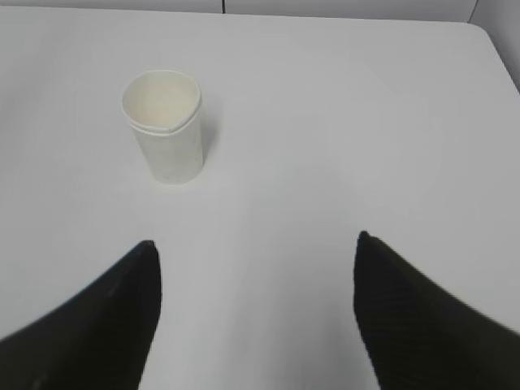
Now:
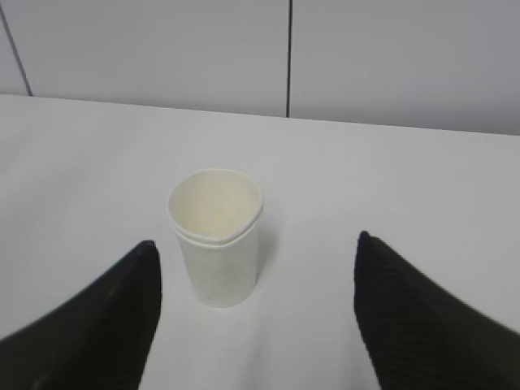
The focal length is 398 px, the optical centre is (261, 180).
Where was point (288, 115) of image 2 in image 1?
[223, 5]
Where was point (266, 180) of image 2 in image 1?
[207, 74]
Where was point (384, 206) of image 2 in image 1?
[309, 91]
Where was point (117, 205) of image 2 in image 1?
[71, 105]
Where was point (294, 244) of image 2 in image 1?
[234, 129]
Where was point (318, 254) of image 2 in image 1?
[253, 136]
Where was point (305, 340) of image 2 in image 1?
[244, 200]
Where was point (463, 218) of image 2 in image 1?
[371, 96]
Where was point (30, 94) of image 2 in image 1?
out of view
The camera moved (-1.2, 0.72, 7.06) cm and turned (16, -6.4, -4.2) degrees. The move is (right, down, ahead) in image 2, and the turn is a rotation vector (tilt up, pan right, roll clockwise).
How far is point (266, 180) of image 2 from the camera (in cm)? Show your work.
In image 1: (207, 74)
Lens distortion: small
Corrected for the turn = (207, 74) rotated by (-16, 6.4, 4.2) degrees = (257, 186)
Shift in x = 257 - 266 = -9 px, too small to triangulate
Estimated depth ≈ 44.3 cm
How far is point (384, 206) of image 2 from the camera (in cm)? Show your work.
In image 1: (309, 91)
Lens distortion: small
Corrected for the turn = (309, 91) rotated by (-16, 6.4, 4.2) degrees = (356, 208)
Shift in x = 356 - 384 = -28 px
Pixels from centre = 356 - 261 = 95 px
Depth = (focal length × move right - pixels from centre × move ahead) / shift = (398 × (-1.2) - 95 × 7.06) / (-28) = (-477.6 - 670.7) / (-28) = -1148.3 / (-28) = 41.0 cm
